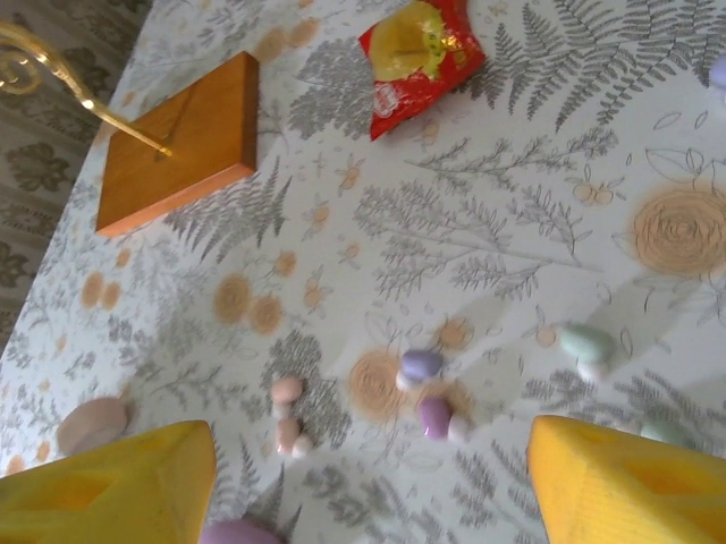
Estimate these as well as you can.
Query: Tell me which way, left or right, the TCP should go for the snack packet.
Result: right
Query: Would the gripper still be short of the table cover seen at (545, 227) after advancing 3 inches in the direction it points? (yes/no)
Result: yes
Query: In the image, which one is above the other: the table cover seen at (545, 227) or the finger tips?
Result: the table cover seen at (545, 227)
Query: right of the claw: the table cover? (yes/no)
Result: yes
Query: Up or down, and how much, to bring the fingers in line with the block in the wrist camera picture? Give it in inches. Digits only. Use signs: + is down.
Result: -0.5
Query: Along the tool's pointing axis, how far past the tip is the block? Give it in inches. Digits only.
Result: 14.2
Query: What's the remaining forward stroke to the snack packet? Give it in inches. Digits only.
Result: 9.5
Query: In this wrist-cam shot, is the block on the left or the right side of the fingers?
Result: left
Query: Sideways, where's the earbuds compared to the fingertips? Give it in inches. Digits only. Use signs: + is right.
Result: 1.2
